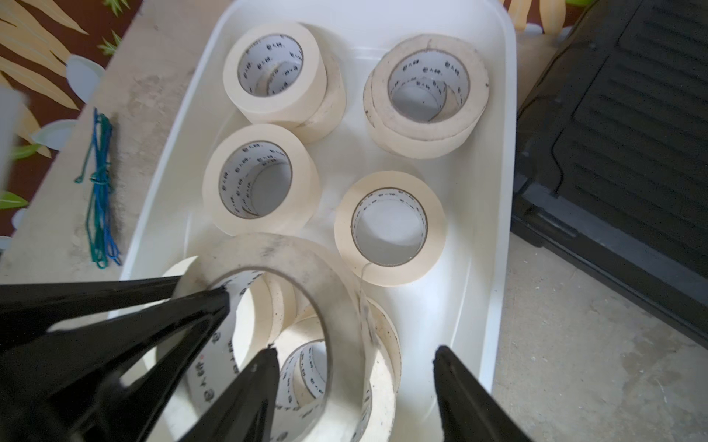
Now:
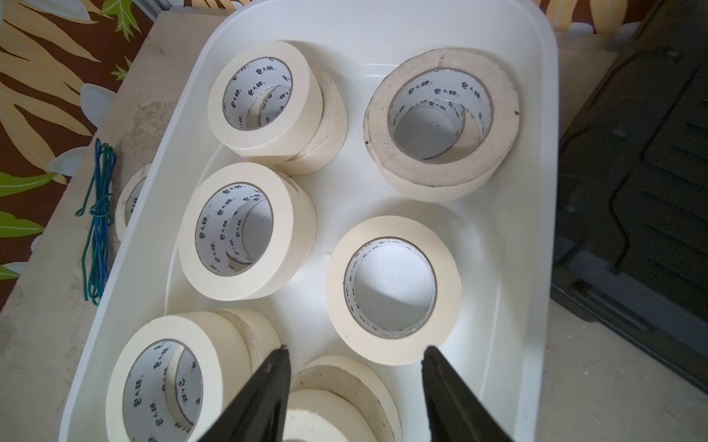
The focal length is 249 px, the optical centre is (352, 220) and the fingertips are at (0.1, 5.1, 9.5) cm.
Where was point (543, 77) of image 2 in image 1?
[506, 58]
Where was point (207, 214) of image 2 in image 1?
[227, 169]
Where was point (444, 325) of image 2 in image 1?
[433, 255]
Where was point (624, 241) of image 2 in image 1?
[560, 175]
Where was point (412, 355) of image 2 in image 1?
[405, 279]
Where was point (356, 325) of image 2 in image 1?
[360, 256]
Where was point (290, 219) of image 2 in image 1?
[308, 170]
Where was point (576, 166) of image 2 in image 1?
[529, 125]
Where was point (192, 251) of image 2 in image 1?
[216, 200]
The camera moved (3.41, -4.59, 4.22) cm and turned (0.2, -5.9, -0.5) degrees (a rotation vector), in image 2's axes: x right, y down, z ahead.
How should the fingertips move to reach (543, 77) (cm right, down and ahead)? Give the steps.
In image 1: (506, 58)
Lens distortion: small, but non-square pixels can throw off triangulation
Depth ≈ 17.1 cm
Right of the camera ≈ 13.2 cm
Down from the camera ≈ -9.2 cm
Offset = (right, down, depth) - fingertips = (13.2, -9.2, 17.1) - (0.1, 5.1, 9.5) = (13.1, -14.3, 7.6) cm
Between the fingers? no
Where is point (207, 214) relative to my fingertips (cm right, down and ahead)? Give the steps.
In image 1: (227, 169)
Lens distortion: small
Corrected for the turn = (227, 169) rotated by (-0.2, 5.9, 0.5) degrees = (258, 171)
Shift in x = 258 - 207 = 51 px
Pixels from centre = 258 - 352 = -94 px
Depth = (focal length · move right - pixels from centre · move ahead) / shift = (249 · 3.41 - (-94) · 4.22) / 51 = (849.09 - (-396.68)) / 51 = 1245.77 / 51 = 24.4 cm
Right of the camera = (x - centre x) · depth / focal length = (207 - 352) · 24.4 / 249 = -14.2 cm
Down from the camera = (y - centre y) · depth / focal length = (214 - 220) · 24.4 / 249 = -0.6 cm
Offset = (right, down, depth) - fingertips = (-14.2, -0.6, 24.4) - (0.1, 5.1, 9.5) = (-14.3, -5.7, 14.9) cm
Between the fingers? no
